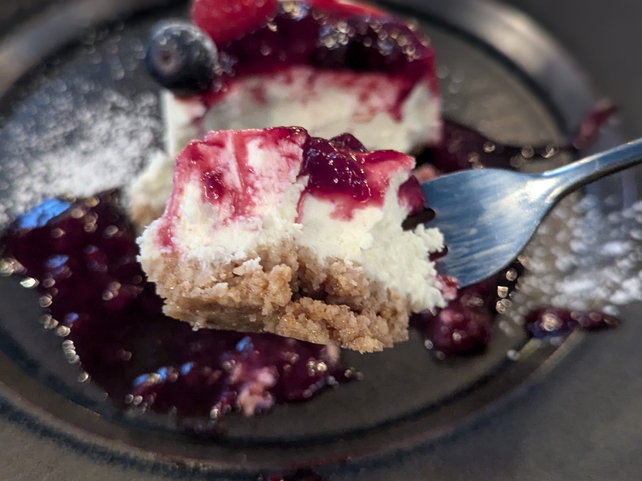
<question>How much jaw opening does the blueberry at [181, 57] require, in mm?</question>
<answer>16 millimetres</answer>
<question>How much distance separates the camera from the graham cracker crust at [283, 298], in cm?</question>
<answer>12.6 centimetres</answer>
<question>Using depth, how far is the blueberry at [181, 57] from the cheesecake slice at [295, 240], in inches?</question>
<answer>1.9 inches</answer>
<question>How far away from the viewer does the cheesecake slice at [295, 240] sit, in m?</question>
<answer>0.131 metres</answer>
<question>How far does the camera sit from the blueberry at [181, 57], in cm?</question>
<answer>15.5 centimetres</answer>
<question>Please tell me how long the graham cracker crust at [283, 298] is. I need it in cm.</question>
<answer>4.4 centimetres</answer>
